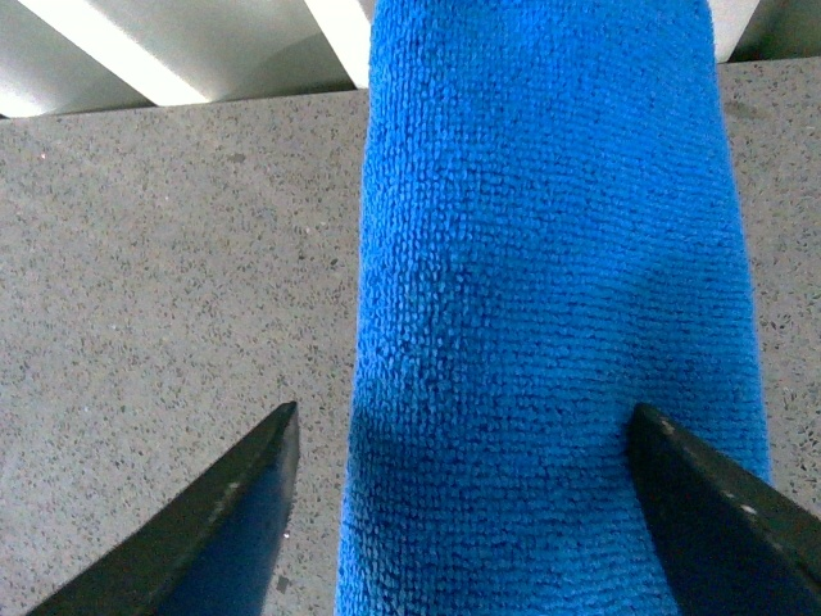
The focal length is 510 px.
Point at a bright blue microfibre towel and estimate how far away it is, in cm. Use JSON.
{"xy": [552, 309], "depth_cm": 9.7}
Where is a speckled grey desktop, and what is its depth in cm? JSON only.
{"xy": [167, 282], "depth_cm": 31.3}
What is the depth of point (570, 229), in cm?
10.2
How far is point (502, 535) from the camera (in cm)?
8.7
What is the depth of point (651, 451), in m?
0.09
